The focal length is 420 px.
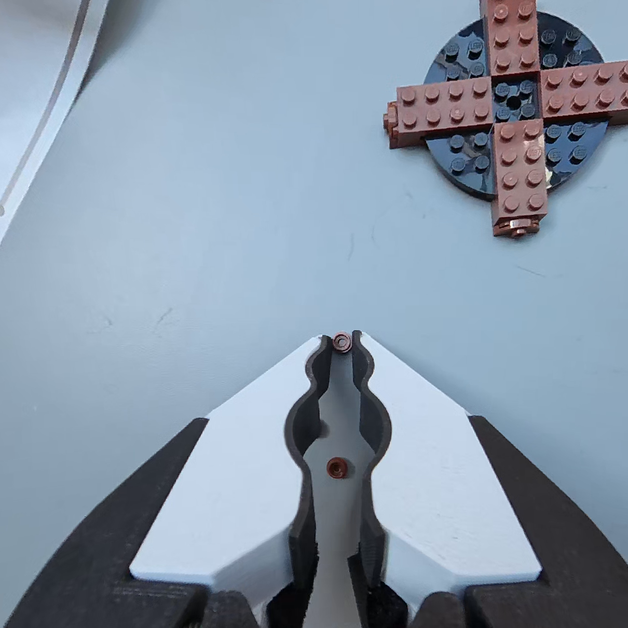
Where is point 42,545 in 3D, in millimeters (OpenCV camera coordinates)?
(-108, 94, 165)

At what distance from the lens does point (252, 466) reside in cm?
8.0

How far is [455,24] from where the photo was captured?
167mm

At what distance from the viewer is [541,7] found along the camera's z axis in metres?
0.16

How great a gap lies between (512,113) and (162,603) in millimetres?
173

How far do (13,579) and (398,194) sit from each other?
0.22m

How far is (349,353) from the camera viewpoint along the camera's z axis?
156 millimetres

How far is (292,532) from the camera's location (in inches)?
2.59

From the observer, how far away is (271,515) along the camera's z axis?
0.07 metres

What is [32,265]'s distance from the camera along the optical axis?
0.18 meters

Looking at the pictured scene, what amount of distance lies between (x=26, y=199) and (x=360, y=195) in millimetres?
135

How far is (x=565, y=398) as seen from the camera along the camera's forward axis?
14.0cm

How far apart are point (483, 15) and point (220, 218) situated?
0.12 metres

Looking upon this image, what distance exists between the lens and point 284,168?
17.1cm

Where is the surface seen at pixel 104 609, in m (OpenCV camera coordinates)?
(-0.030, 0.043, 0.057)

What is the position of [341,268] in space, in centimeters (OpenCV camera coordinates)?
(1.1, -1.6, 16.1)

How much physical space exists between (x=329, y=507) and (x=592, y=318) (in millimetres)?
118
